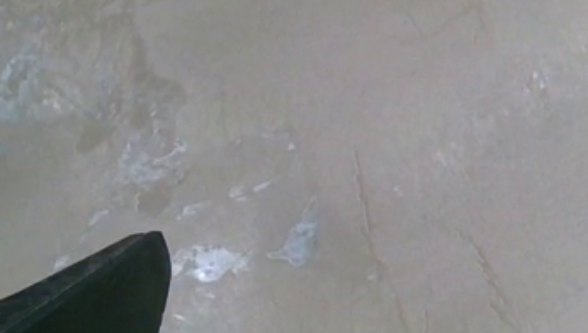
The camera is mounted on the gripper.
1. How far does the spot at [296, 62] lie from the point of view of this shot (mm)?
319 millimeters
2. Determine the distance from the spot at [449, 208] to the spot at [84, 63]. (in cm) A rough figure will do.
17 centimeters
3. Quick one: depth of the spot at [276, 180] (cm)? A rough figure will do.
32 centimeters
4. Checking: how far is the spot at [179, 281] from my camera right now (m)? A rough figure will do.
0.32 meters
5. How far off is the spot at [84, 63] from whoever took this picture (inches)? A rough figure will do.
13 inches
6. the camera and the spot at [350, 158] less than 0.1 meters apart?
No
